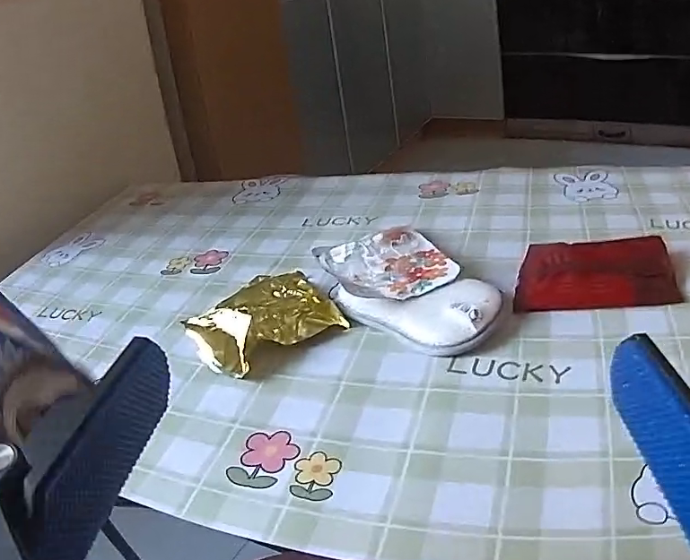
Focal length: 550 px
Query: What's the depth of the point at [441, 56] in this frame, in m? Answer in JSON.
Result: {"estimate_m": 2.17}
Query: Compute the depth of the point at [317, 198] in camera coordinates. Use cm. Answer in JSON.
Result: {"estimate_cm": 75}
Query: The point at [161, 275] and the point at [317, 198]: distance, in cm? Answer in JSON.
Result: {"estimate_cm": 24}
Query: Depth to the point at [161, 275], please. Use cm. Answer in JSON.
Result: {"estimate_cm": 63}
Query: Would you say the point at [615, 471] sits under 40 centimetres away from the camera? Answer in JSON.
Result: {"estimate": true}
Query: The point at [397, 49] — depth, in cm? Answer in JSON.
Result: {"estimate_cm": 194}
